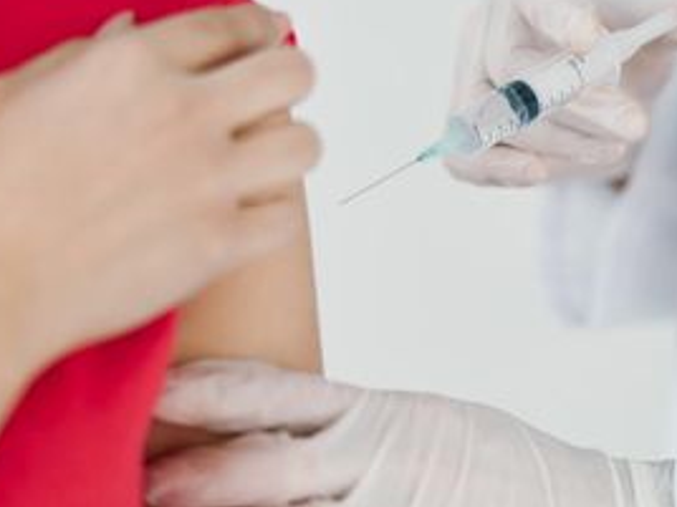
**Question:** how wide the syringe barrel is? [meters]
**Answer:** Approximately 0.014 metres.

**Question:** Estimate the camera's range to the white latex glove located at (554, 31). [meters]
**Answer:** It's 0.837 metres away.

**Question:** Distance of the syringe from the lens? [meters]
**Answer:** It's 0.788 metres away.

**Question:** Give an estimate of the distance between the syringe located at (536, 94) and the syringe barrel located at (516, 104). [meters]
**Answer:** It's about 0.010 metres.

